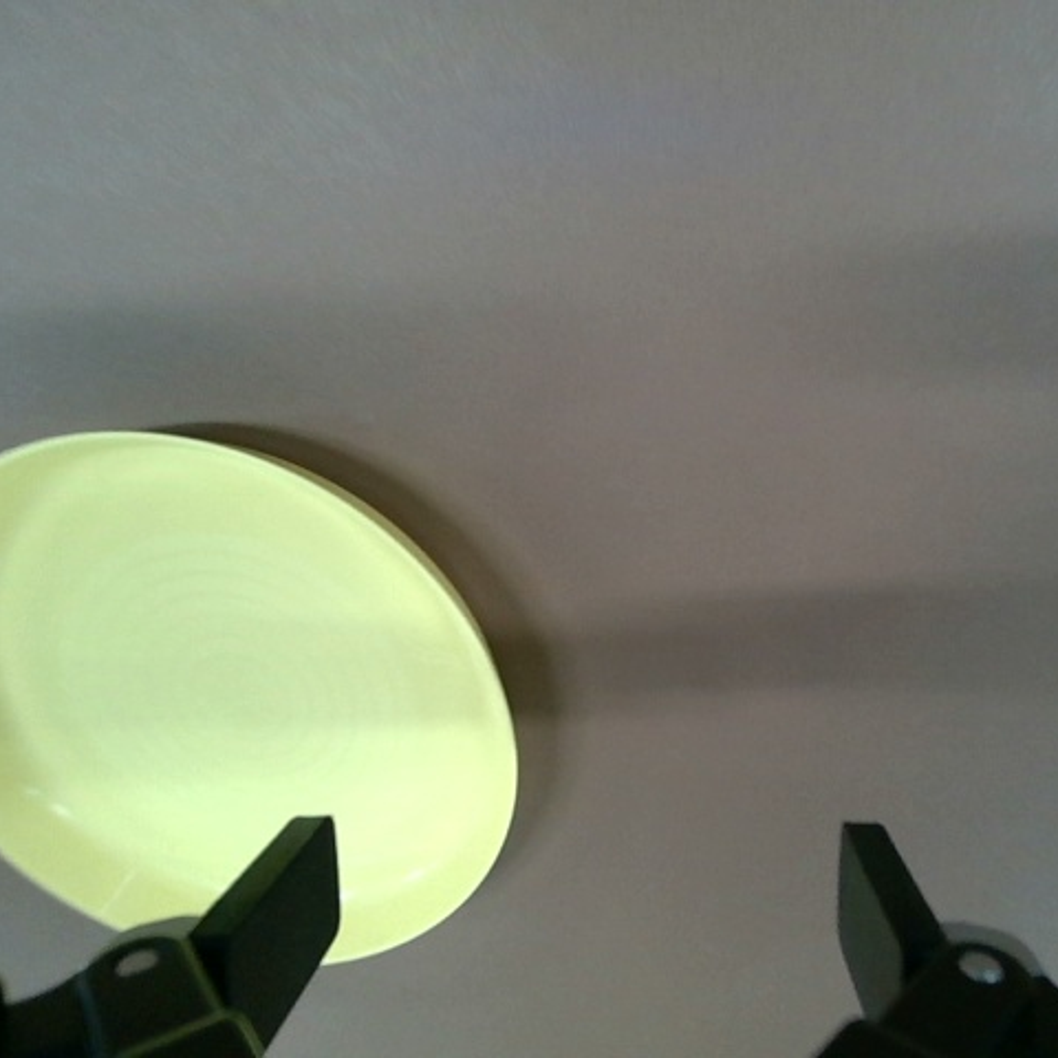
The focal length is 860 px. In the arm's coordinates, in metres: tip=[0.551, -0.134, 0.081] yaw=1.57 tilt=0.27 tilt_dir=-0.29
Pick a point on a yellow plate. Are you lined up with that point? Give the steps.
Yellow plate: at (199, 651)
Going straight down, the gripper lands at: (634, 633)
Offset right in the picture ≈ -0.130 m
Offset up in the picture ≈ -0.008 m
Picture right, in the arm's axes = (cos(yaw), sin(yaw)) = (cos(1.57), sin(1.57)) = (0.001, 1.000)
Picture up, in the arm's axes = (-sin(yaw), cos(yaw)) = (-1.000, 0.001)
Move = offset right · picture right + offset up · picture up = -0.130 · (0.001, 1.000) + (-0.008) · (-1.000, 0.001) = (0.008, -0.130) m
Target = tip + move = (0.551, -0.134) + (0.008, -0.130) = (0.559, -0.264) m
Distance to move = √(0.008² + (-0.130)²) = 0.130 m
Lined up (within 0.02 m)? 0.130 ≥ 0.02, so no
